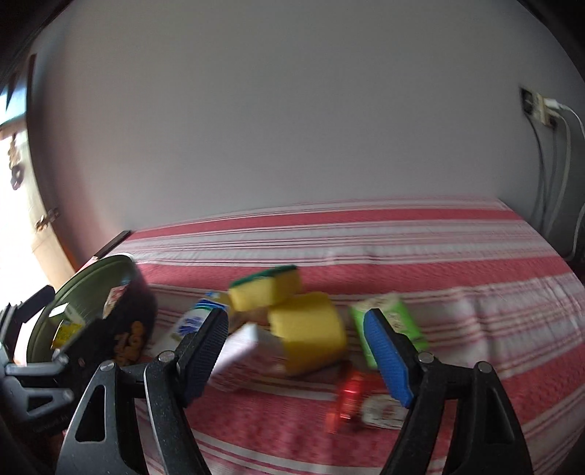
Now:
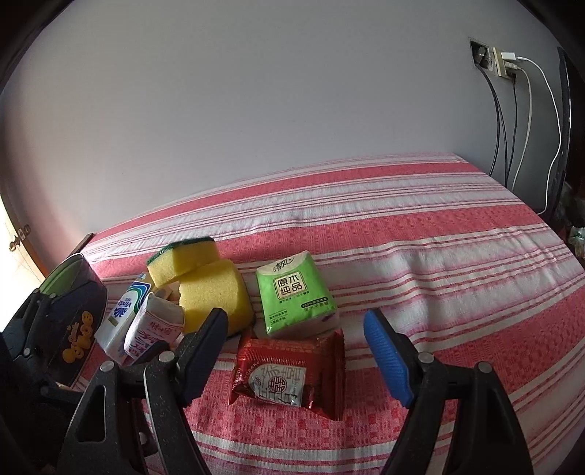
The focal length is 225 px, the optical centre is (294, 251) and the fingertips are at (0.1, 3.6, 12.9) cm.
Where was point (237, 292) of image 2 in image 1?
[338, 328]
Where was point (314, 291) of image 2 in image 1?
[412, 332]
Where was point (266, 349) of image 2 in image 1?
[375, 382]
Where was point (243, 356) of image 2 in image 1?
[351, 388]
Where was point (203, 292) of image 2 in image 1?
[304, 324]
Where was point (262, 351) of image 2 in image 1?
[371, 384]
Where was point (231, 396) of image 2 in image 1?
[335, 424]
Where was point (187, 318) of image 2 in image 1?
[288, 350]
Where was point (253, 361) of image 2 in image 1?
[364, 393]
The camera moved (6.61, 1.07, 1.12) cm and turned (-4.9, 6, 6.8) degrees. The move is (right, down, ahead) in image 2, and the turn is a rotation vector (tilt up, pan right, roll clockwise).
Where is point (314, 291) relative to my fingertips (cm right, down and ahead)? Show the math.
Same point in image 1: (412, 332)
Lens distortion: too large to triangulate
Depth by eye ≈ 15.1 cm
Right of the camera = (x - centre x) × depth / focal length = (314 - 294) × 15.1 / 225 = 1.3 cm
Down from the camera = (y - centre y) × depth / focal length = (291 - 251) × 15.1 / 225 = 2.7 cm
From the fingertips = (right, down, depth) - fingertips = (1.3, 2.7, 15.1) - (0.1, 3.6, 12.9) = (1.2, -0.9, 2.2) cm
Between the fingers? no
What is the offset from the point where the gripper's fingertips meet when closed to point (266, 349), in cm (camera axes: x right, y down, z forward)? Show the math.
Same point in image 1: (375, 382)
Lens distortion: too large to triangulate
Depth by eye ≈ 11.8 cm
Right of the camera ≈ -1.6 cm
Down from the camera ≈ 5.5 cm
From the fingertips = (right, down, depth) - fingertips = (-1.6, 5.5, 11.8) - (0.1, 3.6, 12.9) = (-1.7, 1.9, -1.1) cm
Between the fingers? maybe
